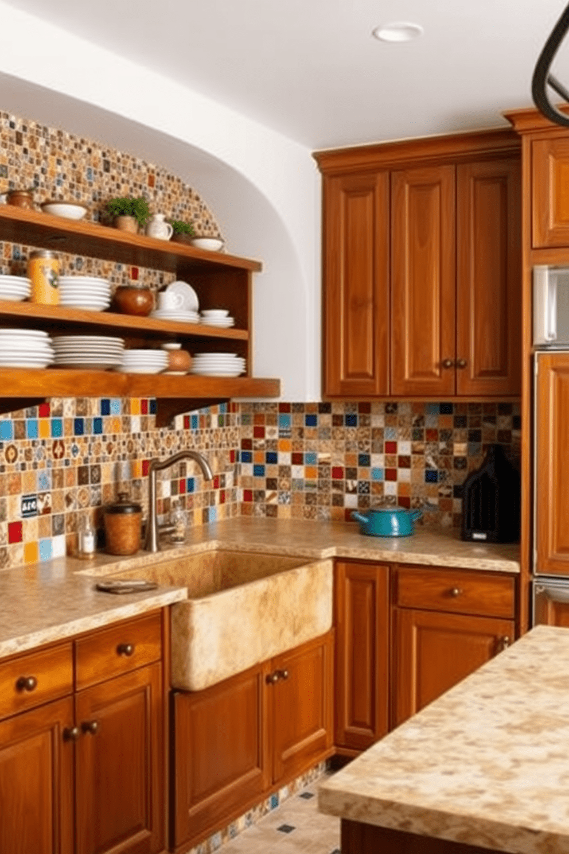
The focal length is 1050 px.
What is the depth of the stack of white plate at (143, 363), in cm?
337.3
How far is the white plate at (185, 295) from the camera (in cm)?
393.6
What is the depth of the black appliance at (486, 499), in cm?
390.8
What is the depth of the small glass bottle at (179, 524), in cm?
387.7
